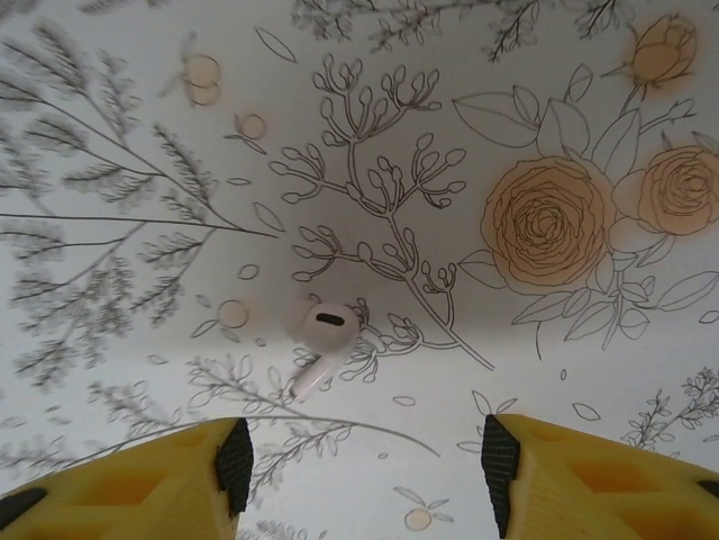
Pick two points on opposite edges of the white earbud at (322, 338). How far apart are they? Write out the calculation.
Physical size ≈ 2.4 cm
Opposite edges: (322, 304), (322, 384)
Size in the image = 384 − 304 = 80 px
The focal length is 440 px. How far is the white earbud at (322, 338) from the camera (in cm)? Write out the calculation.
Depth = focal length × physical size / size in the image = 440 × 2.4 / 80 = 13.2 cm
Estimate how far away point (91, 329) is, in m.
0.13
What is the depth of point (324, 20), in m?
0.12
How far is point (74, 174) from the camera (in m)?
0.12
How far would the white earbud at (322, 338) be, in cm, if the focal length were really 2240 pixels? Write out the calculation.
Depth = focal length × physical size / size in the image = 2240 × 2.4 / 80 = 67.2 cm
